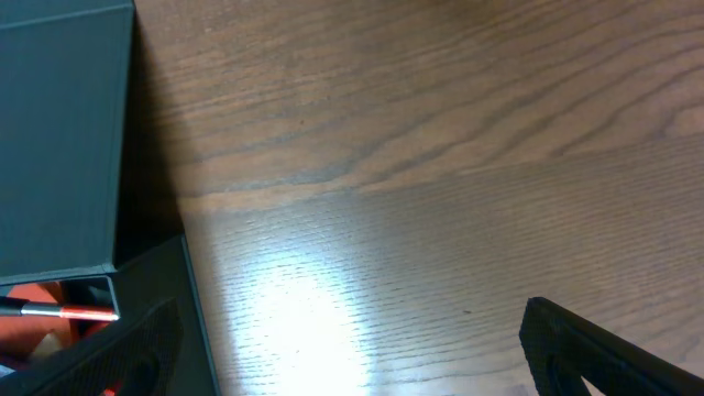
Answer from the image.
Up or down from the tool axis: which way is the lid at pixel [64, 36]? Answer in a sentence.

To aim directly at the lid at pixel [64, 36], the end effector must shift, in its own frame, up.

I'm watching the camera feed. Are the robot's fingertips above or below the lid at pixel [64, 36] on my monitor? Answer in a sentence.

In the image, the robot's fingertips are below the lid at pixel [64, 36].

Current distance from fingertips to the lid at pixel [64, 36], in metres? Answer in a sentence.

The straight-line distance between the gripper tips and the lid at pixel [64, 36] is 0.291 metres.

